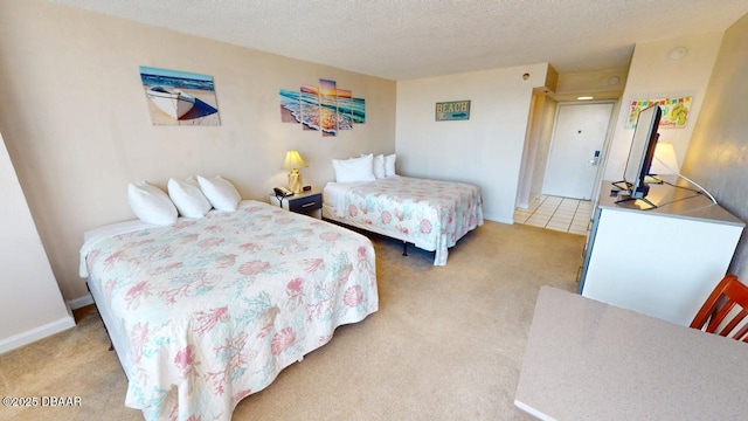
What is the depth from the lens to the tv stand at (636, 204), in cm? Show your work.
Edge pixels: (614, 201), (658, 206)
Physical size across the view: about 30.7 cm
Size in pixels = sqrt((658 - 614)^2 + (206 - 201)^2) = 44 px
Focal length: about 280 px
Distance = focal length * physical size / size in pixels = 280 * 30.7 / 44 = 195.4 cm
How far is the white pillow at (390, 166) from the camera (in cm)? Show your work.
Edge pixels: (390, 154), (390, 176)
Physical size across the view: about 36.4 cm
Size in pixels = 176 - 154 = 22 px
Distance = focal length * physical size / size in pixels = 280 * 36.4 / 22 = 463.3 cm
